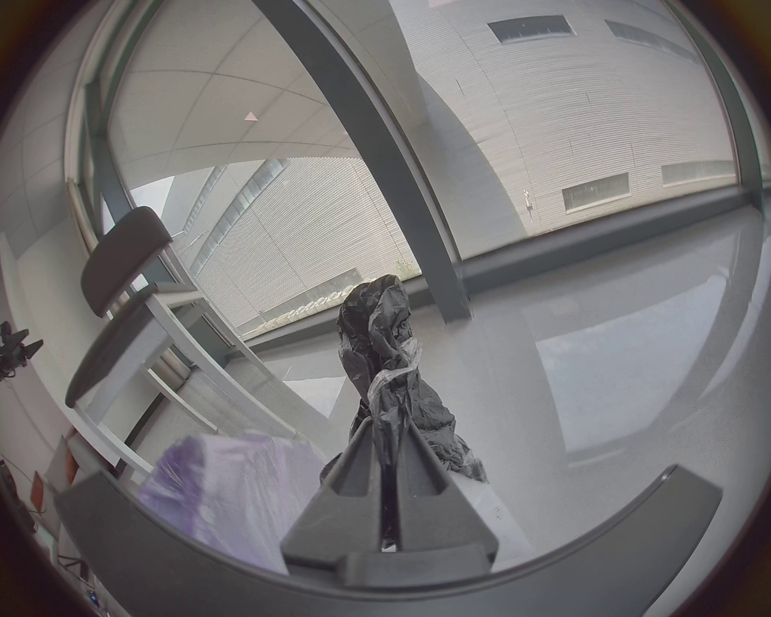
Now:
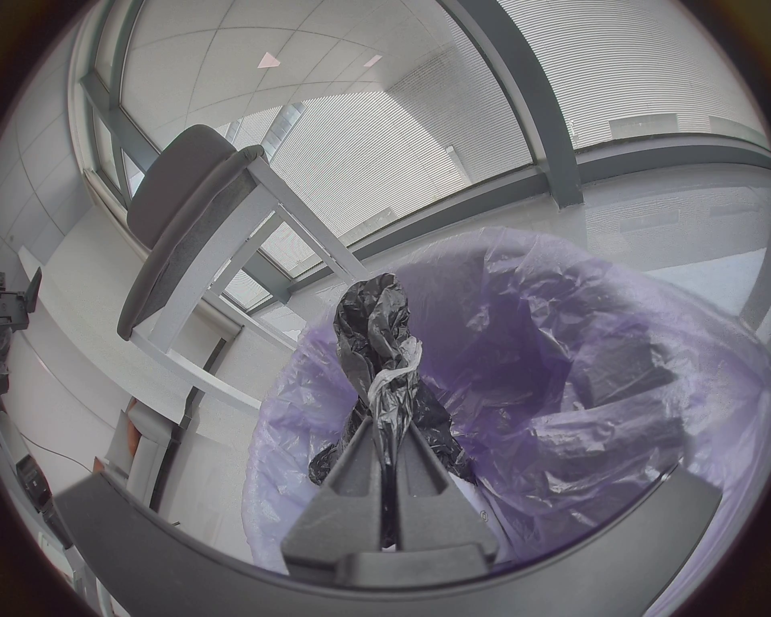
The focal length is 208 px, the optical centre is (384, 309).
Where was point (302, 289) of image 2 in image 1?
[238, 359]
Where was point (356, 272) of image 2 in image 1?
[230, 393]
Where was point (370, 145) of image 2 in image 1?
[287, 246]
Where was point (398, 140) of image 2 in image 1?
[310, 245]
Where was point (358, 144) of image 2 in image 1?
[278, 243]
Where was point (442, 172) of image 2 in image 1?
[349, 276]
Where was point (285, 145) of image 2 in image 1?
[221, 232]
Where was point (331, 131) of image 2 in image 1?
[256, 228]
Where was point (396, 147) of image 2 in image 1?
[308, 250]
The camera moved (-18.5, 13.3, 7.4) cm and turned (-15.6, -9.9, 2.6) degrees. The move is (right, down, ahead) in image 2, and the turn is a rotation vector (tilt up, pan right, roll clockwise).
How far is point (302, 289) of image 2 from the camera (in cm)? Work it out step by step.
Match in image 1: (238, 359)
Lens distortion: too large to triangulate
Depth ~ 123.4 cm
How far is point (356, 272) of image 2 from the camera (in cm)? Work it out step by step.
Match in image 1: (230, 393)
Lens distortion: too large to triangulate
Depth ~ 33.8 cm
